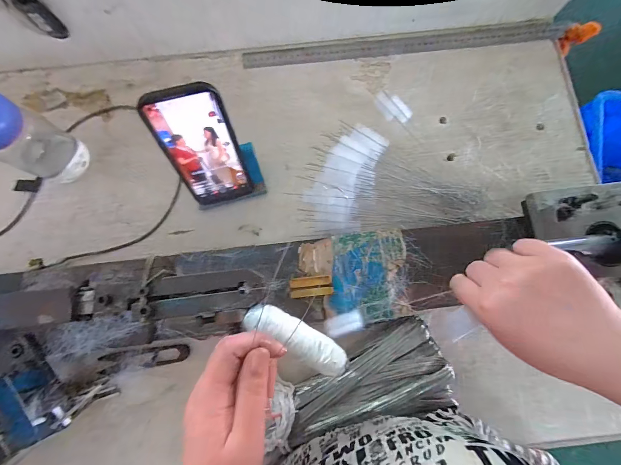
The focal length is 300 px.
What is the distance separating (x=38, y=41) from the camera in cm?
43.8

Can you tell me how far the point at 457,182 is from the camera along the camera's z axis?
1.423 feet

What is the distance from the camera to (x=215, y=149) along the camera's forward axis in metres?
0.354

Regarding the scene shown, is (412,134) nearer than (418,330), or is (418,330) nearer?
(418,330)

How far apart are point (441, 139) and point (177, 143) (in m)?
0.368

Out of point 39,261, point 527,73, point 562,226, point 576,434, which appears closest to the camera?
point 562,226

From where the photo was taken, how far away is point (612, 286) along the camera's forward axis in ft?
1.102

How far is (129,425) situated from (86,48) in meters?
0.531

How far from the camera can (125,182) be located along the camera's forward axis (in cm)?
44.7

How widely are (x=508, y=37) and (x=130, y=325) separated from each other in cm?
69.4

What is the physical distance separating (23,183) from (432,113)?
24.34 inches

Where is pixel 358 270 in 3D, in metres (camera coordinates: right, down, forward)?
(0.058, 0.046, 0.370)

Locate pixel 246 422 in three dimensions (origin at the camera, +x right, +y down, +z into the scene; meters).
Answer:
(-0.042, 0.125, 0.197)

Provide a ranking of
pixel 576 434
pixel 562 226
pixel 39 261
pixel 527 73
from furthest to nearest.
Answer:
pixel 527 73 → pixel 39 261 → pixel 576 434 → pixel 562 226

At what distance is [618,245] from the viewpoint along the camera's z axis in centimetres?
26.6

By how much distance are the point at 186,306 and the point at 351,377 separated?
0.683 ft

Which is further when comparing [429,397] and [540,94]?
[540,94]

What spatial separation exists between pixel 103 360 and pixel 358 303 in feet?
1.120

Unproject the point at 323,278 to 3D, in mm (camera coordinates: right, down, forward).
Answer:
(16, 55, 362)

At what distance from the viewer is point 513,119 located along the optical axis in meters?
0.458

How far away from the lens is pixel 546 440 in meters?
0.384

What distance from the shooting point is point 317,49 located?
19.05 inches

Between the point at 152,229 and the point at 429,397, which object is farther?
the point at 152,229
